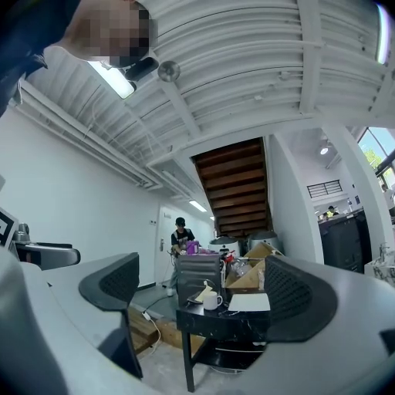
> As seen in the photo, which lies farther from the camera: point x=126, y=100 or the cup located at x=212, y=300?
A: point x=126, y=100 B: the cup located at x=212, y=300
A
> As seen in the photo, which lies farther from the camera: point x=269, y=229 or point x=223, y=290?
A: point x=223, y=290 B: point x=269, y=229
B
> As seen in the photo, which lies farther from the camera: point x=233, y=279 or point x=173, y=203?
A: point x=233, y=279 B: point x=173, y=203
B
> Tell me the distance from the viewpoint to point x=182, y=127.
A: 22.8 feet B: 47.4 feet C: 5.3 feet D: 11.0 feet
C
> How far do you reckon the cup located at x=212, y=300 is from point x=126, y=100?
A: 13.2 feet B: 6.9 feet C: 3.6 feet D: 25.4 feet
B
